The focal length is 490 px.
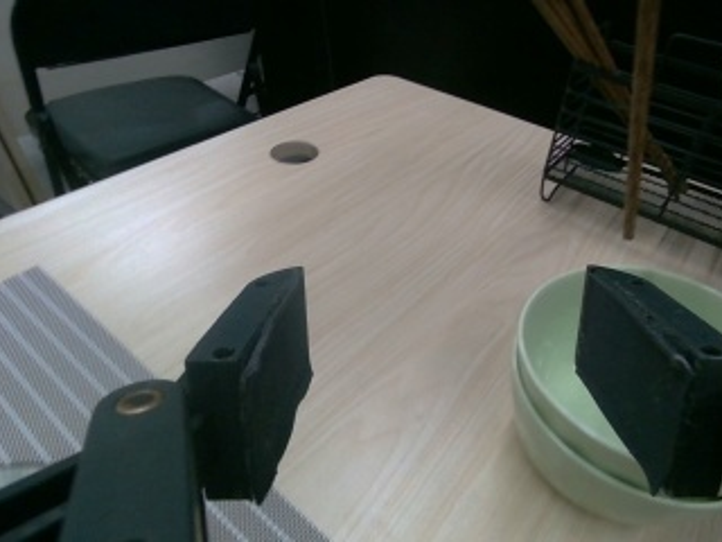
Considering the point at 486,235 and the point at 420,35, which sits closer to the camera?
the point at 486,235

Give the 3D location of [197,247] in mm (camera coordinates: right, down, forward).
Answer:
(-127, -19, 394)

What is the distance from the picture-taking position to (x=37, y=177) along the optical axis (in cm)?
144.5

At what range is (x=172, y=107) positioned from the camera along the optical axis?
1111 millimetres

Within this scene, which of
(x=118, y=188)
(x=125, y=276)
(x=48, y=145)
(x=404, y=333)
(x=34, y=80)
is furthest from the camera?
(x=48, y=145)

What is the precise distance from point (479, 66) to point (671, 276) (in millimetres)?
1073

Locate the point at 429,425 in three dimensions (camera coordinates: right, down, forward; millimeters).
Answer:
(40, 88, 277)

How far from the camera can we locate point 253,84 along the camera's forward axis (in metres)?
1.151

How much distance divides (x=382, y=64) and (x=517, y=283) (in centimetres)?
122.4

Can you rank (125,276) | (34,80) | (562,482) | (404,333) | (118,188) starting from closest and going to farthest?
1. (562,482)
2. (404,333)
3. (125,276)
4. (118,188)
5. (34,80)

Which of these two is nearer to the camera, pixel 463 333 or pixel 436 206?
pixel 463 333

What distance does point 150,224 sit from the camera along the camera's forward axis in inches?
16.32

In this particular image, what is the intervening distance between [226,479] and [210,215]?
1.245 feet

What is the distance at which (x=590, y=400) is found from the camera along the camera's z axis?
26.7 cm

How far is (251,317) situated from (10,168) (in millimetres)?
1617

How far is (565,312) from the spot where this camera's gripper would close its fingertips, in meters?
0.173

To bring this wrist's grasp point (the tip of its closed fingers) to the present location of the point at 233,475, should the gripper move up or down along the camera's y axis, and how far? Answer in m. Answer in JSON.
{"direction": "down", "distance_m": 0.022}

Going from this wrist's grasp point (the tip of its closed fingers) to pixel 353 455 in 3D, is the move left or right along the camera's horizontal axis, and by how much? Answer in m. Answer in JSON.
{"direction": "left", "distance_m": 0.022}

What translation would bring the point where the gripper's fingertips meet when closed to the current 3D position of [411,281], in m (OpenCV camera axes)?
(0.020, 0.000, 0.255)

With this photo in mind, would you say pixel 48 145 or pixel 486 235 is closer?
pixel 486 235

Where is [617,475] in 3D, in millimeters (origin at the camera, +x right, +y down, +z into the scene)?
(102, 81, 186)

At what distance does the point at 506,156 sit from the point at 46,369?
446 mm

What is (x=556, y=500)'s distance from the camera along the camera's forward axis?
0.803 feet

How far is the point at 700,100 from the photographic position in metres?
0.329

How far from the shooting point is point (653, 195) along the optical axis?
1.447 feet

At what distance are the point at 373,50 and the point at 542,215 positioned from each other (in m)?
1.157

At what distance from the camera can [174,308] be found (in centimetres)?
34.4
